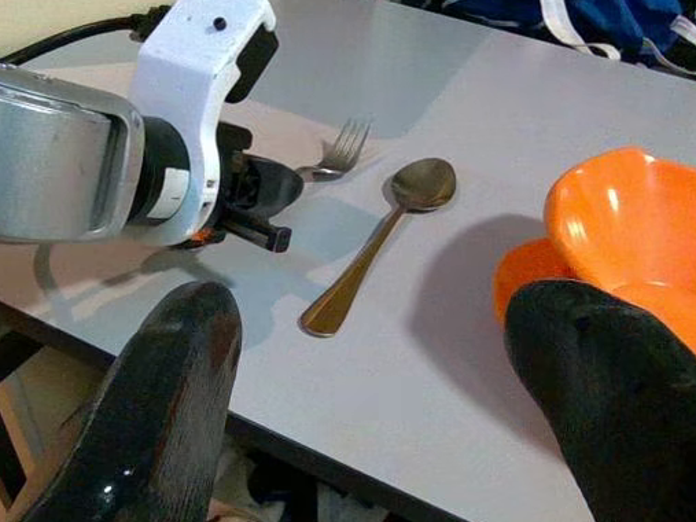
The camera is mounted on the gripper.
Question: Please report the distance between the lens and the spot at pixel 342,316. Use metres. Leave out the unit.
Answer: 0.270

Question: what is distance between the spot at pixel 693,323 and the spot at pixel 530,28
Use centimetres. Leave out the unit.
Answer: 61.0

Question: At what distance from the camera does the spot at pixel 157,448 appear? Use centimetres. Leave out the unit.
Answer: 6.0

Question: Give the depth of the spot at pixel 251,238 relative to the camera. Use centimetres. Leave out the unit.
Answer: 26.0

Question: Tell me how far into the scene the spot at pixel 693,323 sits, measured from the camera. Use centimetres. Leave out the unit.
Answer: 29.4

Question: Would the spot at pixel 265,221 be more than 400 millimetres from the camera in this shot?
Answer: no

